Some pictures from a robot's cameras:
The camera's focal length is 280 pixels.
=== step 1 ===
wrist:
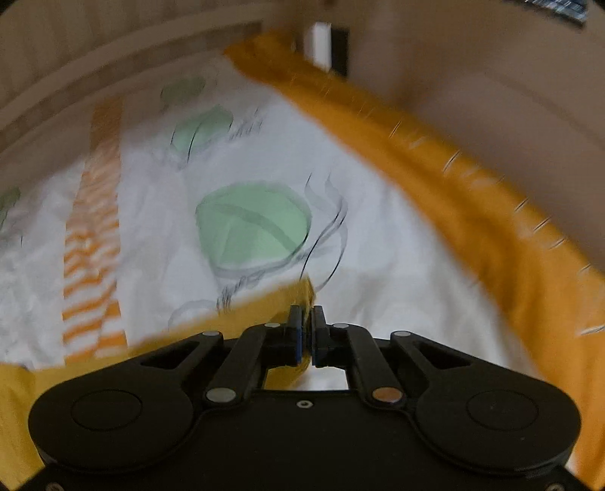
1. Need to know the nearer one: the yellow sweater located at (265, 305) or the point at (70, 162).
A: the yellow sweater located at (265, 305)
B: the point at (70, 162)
A: the yellow sweater located at (265, 305)
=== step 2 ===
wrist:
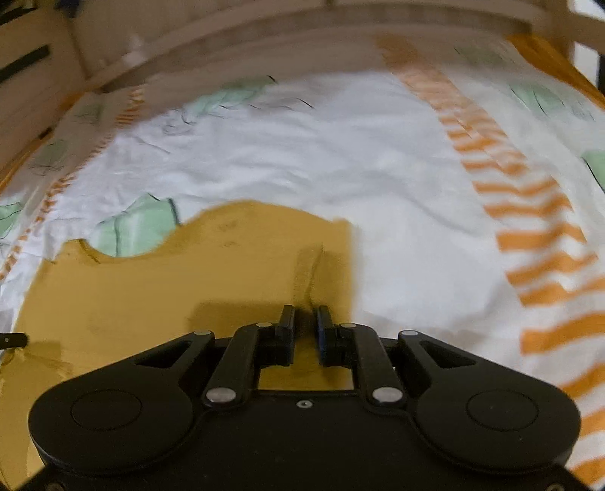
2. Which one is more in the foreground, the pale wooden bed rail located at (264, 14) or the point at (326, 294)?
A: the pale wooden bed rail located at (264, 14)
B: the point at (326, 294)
B: the point at (326, 294)
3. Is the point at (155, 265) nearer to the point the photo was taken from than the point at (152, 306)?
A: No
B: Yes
A: No
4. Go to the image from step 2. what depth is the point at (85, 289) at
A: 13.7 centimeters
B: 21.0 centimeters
B: 21.0 centimeters
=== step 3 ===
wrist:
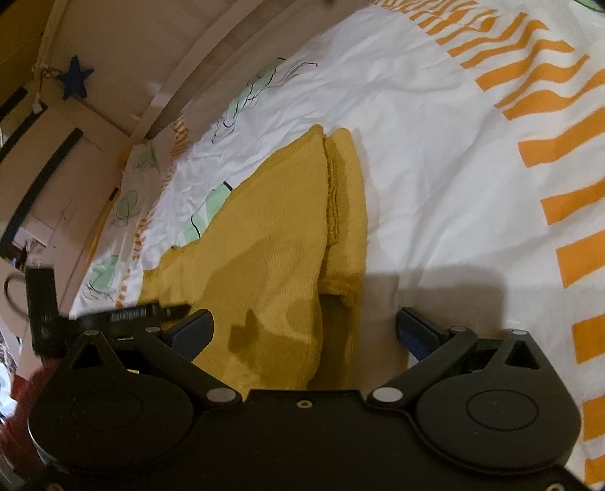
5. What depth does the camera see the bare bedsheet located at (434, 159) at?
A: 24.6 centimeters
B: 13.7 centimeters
B: 13.7 centimeters
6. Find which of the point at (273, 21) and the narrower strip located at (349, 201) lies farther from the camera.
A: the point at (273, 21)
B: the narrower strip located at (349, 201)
A: the point at (273, 21)
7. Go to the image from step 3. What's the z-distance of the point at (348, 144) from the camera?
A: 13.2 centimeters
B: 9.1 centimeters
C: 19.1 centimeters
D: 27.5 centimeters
C: 19.1 centimeters
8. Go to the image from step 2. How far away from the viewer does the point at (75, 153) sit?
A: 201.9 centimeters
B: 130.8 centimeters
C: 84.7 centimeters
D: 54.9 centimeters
D: 54.9 centimeters
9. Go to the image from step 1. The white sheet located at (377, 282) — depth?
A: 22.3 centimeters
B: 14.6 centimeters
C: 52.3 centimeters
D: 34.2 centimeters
A: 22.3 centimeters
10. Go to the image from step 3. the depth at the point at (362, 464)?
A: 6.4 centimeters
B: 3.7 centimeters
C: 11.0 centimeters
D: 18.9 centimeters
B: 3.7 centimeters
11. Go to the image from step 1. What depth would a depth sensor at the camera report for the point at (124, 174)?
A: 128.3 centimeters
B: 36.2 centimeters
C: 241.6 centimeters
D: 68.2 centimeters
B: 36.2 centimeters
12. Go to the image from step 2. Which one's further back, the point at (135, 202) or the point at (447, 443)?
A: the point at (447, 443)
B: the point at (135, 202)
B: the point at (135, 202)
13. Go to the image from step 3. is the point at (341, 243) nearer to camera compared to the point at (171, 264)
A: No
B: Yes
B: Yes
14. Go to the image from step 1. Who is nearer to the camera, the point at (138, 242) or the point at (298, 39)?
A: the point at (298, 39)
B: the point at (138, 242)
B: the point at (138, 242)
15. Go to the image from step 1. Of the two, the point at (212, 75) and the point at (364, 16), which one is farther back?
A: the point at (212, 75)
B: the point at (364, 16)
A: the point at (212, 75)
